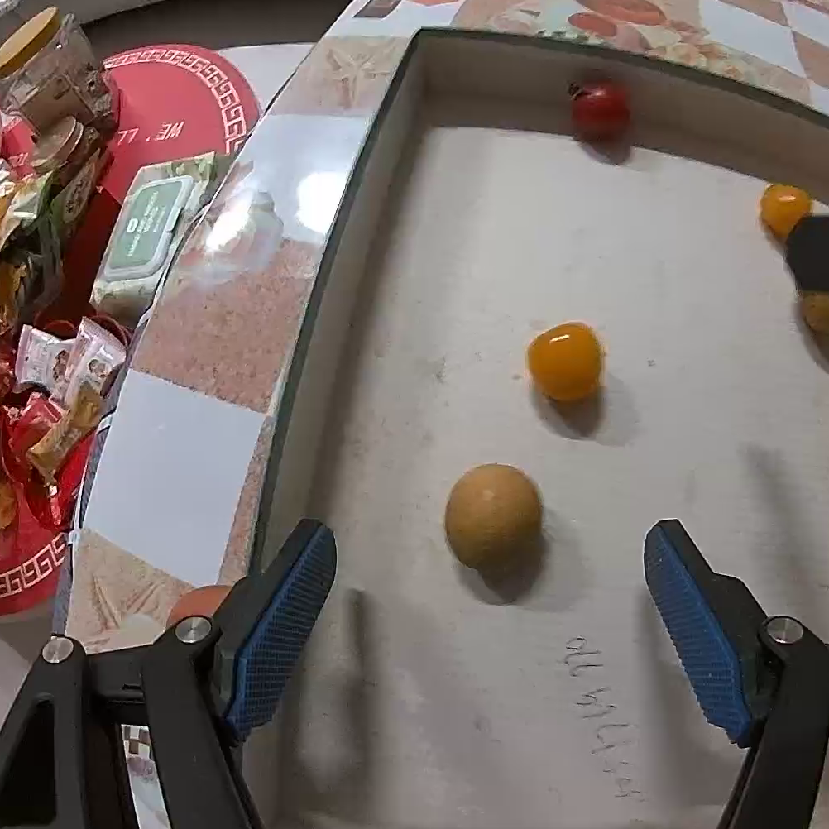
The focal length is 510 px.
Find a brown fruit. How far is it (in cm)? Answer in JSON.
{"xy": [493, 515], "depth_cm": 11.9}
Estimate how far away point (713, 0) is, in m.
0.231
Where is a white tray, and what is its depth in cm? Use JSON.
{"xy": [394, 174], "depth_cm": 17.6}
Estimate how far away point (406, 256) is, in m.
0.167
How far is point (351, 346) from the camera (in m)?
0.157
